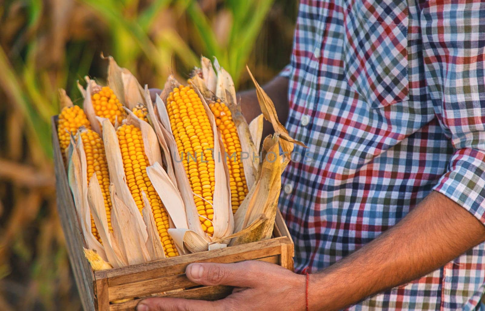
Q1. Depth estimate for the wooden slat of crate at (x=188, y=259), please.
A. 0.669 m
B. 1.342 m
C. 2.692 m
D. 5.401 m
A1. A

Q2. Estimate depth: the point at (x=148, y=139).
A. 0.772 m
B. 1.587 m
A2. A

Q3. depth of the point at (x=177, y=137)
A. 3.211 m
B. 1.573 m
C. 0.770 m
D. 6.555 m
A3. C

